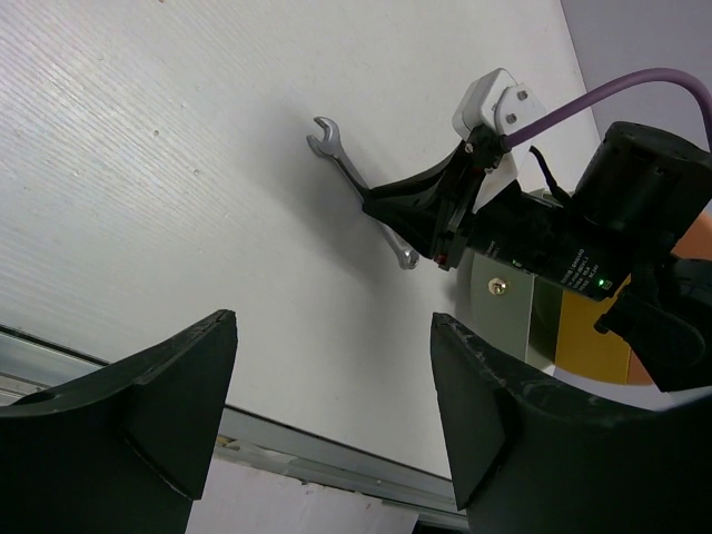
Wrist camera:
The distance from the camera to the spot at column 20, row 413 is 6.0 centimeters.
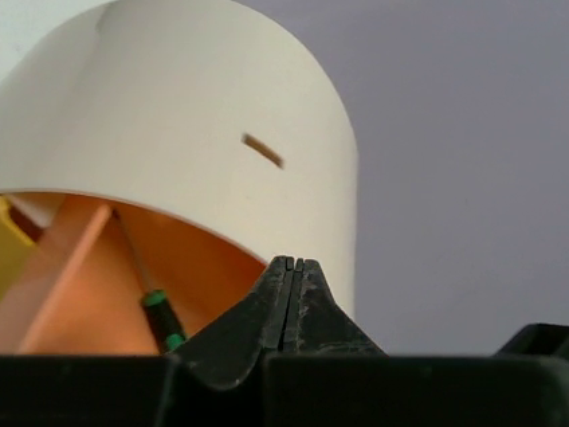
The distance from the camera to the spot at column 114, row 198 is 19.1 centimeters.
